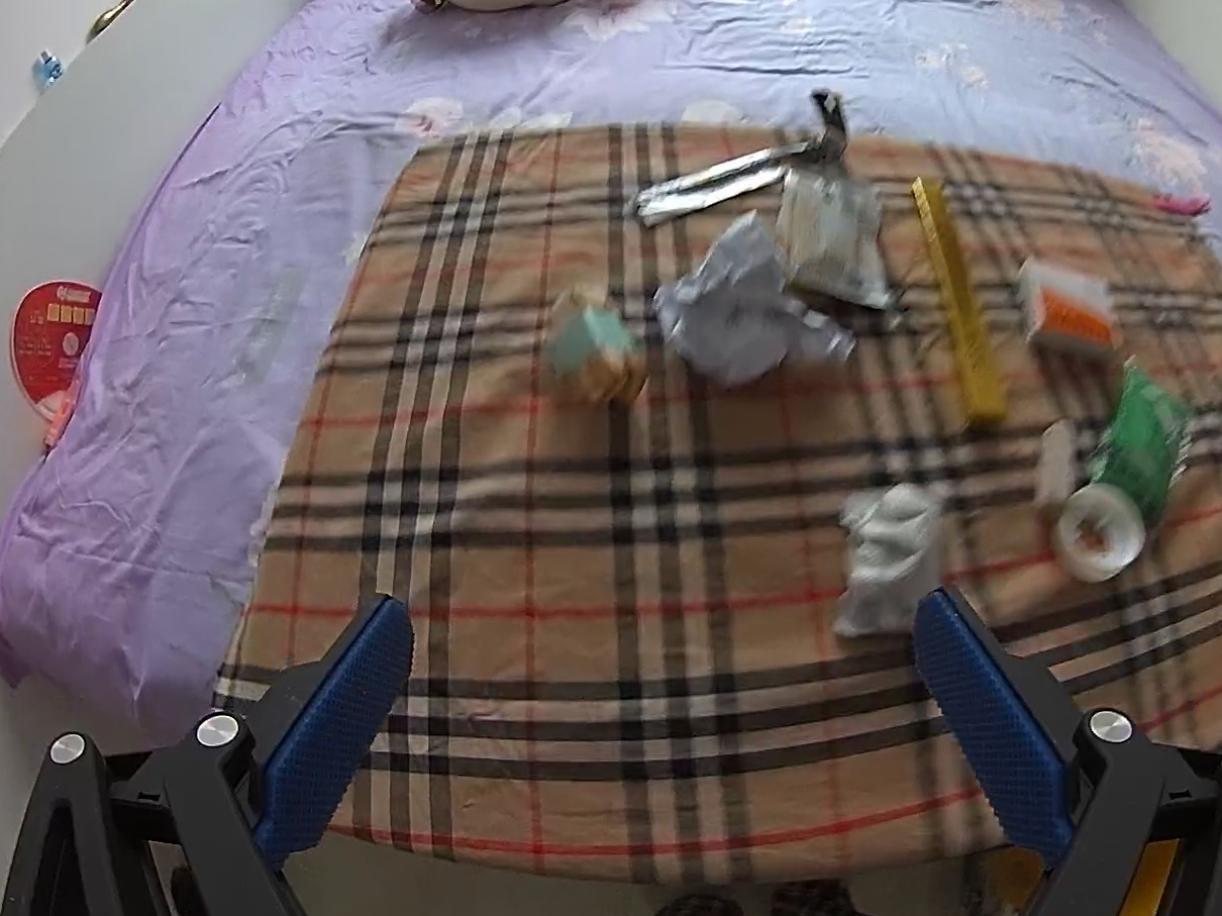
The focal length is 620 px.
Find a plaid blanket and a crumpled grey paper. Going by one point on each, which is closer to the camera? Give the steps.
Plaid blanket: pixel (566, 666), depth ≈ 20.4 cm
Crumpled grey paper: pixel (732, 313), depth ≈ 24.4 cm
Depths: 20.4 < 24.4
Closer: plaid blanket
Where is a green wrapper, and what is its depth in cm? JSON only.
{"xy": [1140, 444], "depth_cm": 22.8}
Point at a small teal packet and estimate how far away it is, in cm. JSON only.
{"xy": [596, 357], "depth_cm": 24.0}
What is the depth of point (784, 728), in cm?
19.1
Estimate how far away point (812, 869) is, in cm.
16.5
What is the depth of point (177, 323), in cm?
59.1
